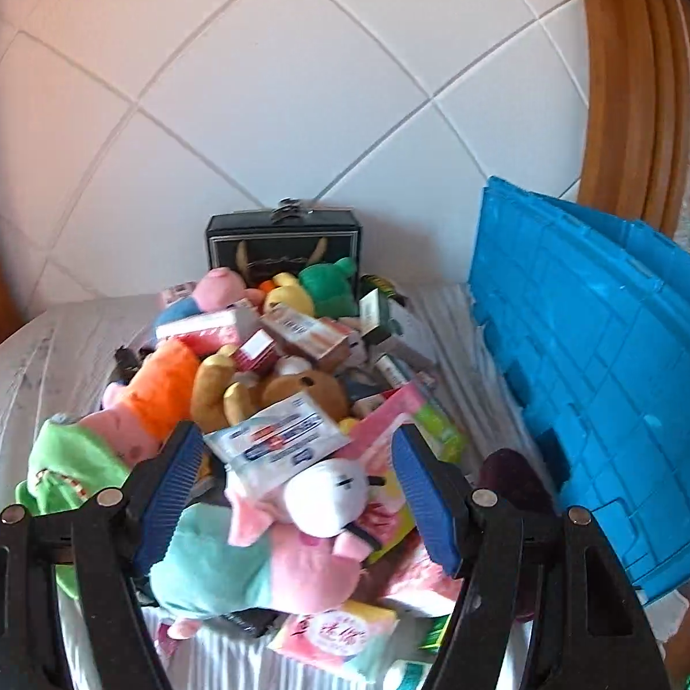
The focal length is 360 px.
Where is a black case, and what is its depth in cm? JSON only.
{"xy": [284, 241], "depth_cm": 59.3}
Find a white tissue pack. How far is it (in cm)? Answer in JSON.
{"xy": [278, 439], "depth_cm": 28.8}
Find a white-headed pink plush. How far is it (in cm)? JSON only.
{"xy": [330, 499], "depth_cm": 22.4}
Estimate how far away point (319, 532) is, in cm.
23.3
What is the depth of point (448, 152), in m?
0.629
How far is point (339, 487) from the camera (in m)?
0.226
